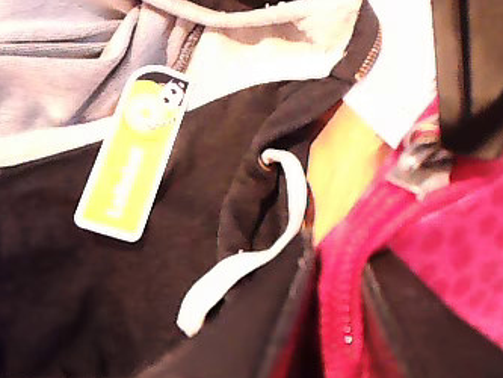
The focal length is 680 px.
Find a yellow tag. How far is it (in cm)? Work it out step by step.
Location: (114, 207)
Edge pixels: (105, 233), (165, 67)
Size in pixels = sqrt((165 - 105)**2 + (233 - 67)**2) = 177 px
Actual size ~ 10.1 cm
Depth = focal length * actual size / size in pixels = 680 * 10.1 / 177 = 38.8 cm
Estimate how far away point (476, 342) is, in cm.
8.8
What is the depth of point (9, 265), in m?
0.352
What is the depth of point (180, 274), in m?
0.361
